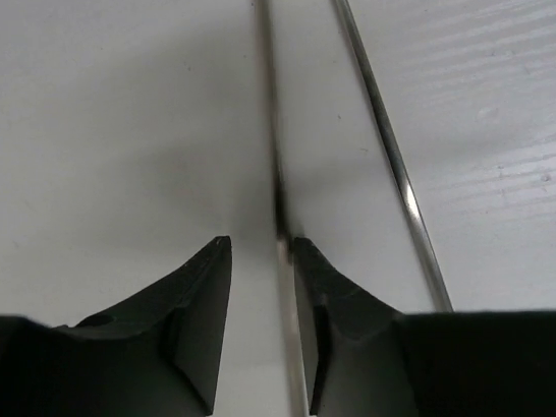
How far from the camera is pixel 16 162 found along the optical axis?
0.159 meters

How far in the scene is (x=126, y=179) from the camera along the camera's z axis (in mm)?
152

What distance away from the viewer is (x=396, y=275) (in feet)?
0.485

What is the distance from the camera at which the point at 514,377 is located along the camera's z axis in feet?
0.100

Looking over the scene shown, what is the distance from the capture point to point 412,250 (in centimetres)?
14.2

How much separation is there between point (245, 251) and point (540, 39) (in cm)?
11.5

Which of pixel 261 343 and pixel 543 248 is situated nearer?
pixel 543 248

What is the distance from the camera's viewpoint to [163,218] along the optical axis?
15.7 centimetres

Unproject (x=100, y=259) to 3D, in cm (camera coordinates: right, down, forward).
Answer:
(-7.9, 2.3, 17.6)

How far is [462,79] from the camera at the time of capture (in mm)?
112

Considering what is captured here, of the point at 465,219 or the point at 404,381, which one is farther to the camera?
the point at 465,219

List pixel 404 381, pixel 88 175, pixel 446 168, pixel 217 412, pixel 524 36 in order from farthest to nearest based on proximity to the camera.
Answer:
1. pixel 217 412
2. pixel 88 175
3. pixel 446 168
4. pixel 524 36
5. pixel 404 381

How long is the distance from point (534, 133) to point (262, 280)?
107 mm

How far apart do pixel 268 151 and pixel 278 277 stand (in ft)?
0.175

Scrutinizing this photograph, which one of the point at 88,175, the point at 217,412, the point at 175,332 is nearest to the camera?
the point at 175,332

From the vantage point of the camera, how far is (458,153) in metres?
0.122

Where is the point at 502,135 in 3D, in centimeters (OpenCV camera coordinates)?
(6.6, -2.1, 11.7)

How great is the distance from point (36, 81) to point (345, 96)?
0.357 ft

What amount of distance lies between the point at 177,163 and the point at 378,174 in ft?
0.231

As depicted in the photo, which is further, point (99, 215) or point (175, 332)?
point (99, 215)

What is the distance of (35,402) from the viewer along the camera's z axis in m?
0.035

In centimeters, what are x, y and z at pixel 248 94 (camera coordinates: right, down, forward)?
(-0.9, -3.6, 12.6)
